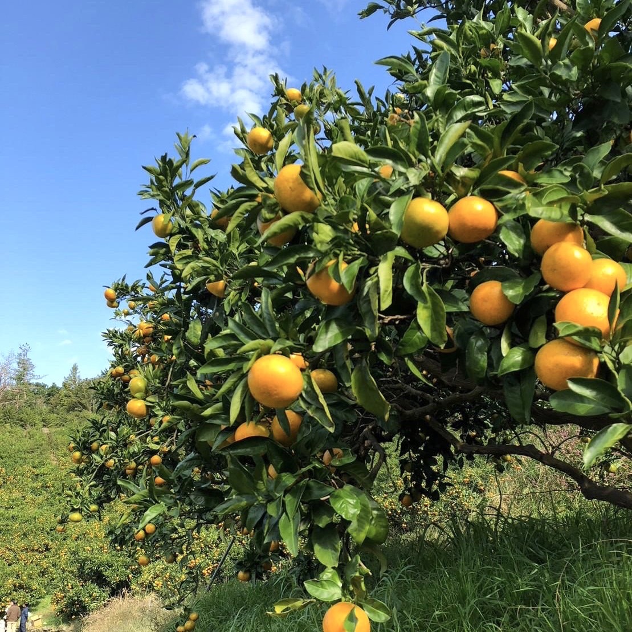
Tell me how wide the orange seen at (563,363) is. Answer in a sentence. To fit around the orange seen at (563,363), the fingers should spread 69 mm.
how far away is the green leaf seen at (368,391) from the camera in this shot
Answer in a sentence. The depth of the green leaf seen at (368,391) is 868 mm.
